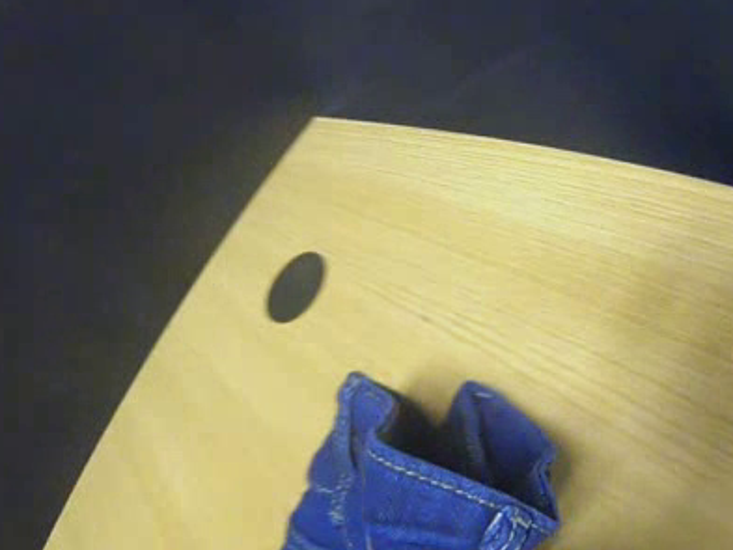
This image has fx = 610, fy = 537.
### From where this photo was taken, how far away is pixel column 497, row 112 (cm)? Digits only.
57.3

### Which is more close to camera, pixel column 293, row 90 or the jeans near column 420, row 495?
jeans near column 420, row 495

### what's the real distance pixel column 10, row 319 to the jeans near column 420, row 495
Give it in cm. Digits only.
38.6

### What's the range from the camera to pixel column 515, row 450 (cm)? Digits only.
20.6

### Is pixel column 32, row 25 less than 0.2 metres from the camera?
no

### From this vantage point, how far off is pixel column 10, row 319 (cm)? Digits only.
40.5

